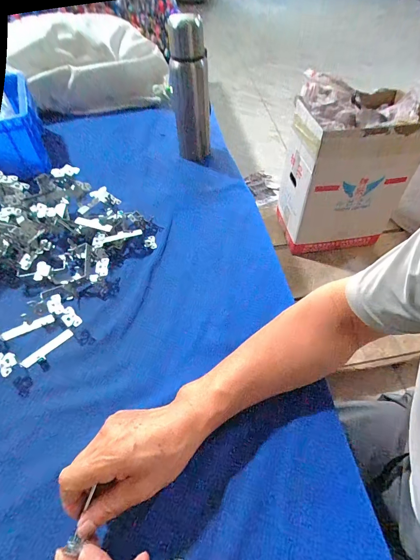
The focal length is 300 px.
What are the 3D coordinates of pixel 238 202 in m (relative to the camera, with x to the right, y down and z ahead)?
(0.055, -0.151, 0.575)

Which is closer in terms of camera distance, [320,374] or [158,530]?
[158,530]

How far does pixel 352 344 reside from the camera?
34.5 cm

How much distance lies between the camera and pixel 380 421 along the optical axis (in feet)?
1.435

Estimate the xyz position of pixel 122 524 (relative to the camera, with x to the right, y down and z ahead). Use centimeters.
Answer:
(-8.4, 23.4, 28.4)

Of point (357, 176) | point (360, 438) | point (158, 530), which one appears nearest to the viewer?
point (158, 530)

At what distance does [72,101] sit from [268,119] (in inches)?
75.93

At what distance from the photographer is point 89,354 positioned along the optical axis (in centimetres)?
40.3

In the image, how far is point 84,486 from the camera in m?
0.249

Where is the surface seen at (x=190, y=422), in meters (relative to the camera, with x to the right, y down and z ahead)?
(-0.019, 0.140, 0.291)

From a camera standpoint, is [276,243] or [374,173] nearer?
[374,173]

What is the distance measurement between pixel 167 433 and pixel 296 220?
114.8 cm

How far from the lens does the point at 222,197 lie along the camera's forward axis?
0.596 metres

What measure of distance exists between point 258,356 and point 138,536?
20.6 centimetres

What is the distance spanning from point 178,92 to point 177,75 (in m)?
0.028

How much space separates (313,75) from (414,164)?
0.469m

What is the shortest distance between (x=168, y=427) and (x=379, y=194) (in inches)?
46.40

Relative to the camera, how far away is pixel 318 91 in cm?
106.0

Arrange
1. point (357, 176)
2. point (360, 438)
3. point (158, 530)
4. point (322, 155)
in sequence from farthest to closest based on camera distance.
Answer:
point (357, 176) → point (322, 155) → point (360, 438) → point (158, 530)

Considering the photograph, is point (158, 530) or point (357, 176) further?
point (357, 176)

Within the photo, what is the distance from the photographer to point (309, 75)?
3.446 feet

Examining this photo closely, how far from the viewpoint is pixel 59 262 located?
497 millimetres

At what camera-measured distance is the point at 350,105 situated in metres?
1.041
